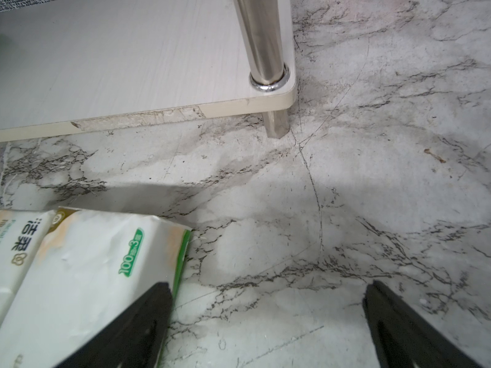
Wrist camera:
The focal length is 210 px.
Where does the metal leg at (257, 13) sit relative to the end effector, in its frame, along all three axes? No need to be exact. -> Left: 0 inches, up: 4 inches and forward: 3 inches
